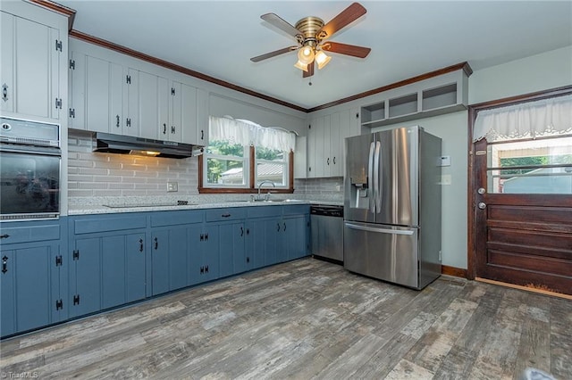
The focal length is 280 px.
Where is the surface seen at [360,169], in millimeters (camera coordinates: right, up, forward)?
(953, 268, 3559)

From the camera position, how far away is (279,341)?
2074mm

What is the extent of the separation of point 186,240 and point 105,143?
1256 millimetres

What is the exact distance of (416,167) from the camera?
3.06 m

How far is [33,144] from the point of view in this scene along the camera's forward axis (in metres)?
2.11

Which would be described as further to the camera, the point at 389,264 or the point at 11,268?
the point at 389,264

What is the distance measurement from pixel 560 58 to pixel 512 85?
0.43 metres

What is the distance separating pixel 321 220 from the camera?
4.35 m

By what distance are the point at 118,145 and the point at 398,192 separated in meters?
3.03

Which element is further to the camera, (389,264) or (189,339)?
(389,264)

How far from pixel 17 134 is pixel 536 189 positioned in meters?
4.85

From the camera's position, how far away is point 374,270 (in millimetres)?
3398

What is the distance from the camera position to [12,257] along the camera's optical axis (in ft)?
6.72

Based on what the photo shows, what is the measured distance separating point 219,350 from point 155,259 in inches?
49.3

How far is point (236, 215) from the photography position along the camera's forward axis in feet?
11.4

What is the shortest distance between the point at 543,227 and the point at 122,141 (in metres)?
4.51

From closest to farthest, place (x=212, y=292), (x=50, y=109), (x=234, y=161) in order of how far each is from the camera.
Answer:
(x=50, y=109)
(x=212, y=292)
(x=234, y=161)

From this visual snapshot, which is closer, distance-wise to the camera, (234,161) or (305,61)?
(305,61)

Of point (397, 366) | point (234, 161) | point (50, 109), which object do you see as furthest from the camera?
point (234, 161)

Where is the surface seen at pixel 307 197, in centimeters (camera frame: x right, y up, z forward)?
(40, -14, 526)

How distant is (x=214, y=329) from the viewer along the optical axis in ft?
7.32

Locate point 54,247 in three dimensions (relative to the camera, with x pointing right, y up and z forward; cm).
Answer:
(-184, -46, 222)

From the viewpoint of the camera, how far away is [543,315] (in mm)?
2486
